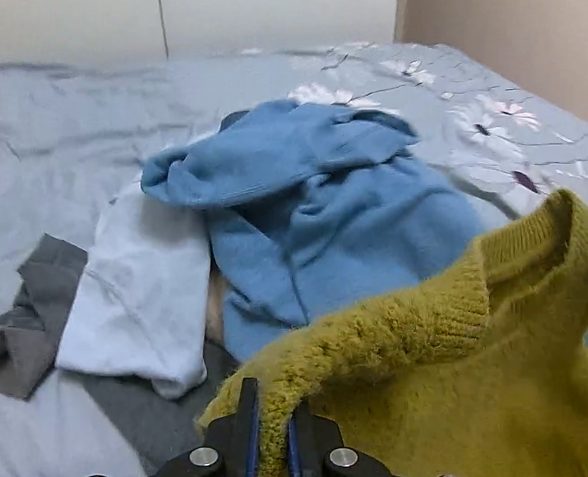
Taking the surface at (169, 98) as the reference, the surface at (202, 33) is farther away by forty-six centimetres.
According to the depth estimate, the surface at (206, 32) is one hundred nineteen centimetres from the camera.
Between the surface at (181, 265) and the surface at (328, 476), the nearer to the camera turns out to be the surface at (328, 476).
